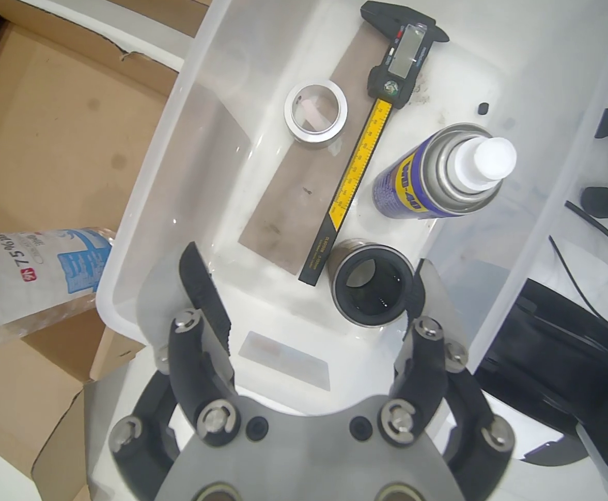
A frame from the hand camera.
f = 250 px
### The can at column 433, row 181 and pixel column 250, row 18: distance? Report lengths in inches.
About 5.1 in apart.

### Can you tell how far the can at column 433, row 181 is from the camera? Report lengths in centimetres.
Close to 11.5 cm.

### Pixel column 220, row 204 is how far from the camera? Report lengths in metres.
Around 0.208 m.

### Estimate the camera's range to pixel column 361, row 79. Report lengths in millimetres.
Estimated at 200 mm.

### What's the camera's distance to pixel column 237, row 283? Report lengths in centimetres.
Maybe 22.3 cm.

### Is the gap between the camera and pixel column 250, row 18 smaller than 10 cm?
No

